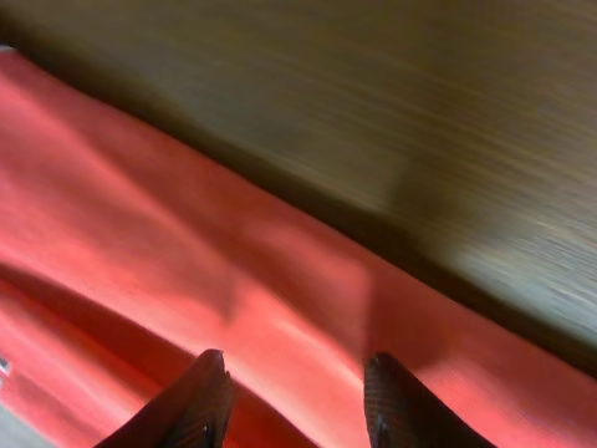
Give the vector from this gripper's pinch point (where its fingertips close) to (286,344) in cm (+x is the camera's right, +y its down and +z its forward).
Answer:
(-0.2, -0.3, 1.0)

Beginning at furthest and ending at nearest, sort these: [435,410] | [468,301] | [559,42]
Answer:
[468,301], [559,42], [435,410]

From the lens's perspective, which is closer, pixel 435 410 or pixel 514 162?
pixel 435 410

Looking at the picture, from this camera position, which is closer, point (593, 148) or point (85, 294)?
point (593, 148)

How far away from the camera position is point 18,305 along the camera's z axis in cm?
13.6

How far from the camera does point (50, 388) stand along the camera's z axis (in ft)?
0.486

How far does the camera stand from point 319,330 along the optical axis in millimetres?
101

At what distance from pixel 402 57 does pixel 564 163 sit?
4.4 centimetres

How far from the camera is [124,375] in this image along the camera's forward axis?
0.426 ft

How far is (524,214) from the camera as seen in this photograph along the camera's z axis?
0.318 ft

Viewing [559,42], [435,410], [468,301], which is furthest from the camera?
[468,301]

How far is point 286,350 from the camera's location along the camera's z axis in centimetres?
10.5

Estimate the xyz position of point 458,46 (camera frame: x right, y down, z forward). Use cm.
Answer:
(3.7, -4.1, 9.2)

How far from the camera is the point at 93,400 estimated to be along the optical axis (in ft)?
0.443

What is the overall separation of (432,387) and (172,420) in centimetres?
6.4

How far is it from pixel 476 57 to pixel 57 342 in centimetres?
15.1

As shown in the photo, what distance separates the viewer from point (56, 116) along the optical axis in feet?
0.378

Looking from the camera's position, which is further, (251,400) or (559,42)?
(251,400)

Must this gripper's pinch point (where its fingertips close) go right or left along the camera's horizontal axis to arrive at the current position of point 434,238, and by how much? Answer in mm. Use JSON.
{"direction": "right", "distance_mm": 37}

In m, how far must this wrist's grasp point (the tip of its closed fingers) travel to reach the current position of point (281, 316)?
0.014

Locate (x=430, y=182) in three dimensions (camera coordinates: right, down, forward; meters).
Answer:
(0.033, -0.011, 0.102)

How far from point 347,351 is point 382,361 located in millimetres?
16

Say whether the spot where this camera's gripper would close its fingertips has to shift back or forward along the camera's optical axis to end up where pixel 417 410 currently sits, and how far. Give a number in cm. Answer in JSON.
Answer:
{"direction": "back", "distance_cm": 3.0}

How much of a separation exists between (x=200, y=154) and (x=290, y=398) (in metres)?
0.072

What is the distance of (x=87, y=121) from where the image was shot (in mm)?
115

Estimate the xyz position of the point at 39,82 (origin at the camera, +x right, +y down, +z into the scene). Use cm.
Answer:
(-7.8, -4.2, 11.9)

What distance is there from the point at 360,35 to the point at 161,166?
63mm
